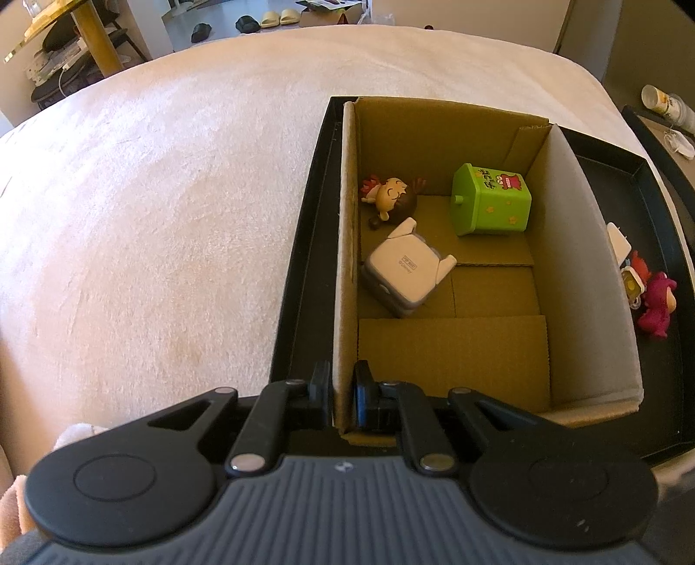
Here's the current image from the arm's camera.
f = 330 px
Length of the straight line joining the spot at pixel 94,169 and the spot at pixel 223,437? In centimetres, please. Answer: 45.4 cm
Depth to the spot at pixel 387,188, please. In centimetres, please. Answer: 22.3 cm
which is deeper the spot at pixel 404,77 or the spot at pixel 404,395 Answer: The spot at pixel 404,77
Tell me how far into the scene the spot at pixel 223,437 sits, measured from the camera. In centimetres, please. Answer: 7.4 cm
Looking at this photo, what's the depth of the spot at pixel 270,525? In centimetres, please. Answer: 4.2 cm
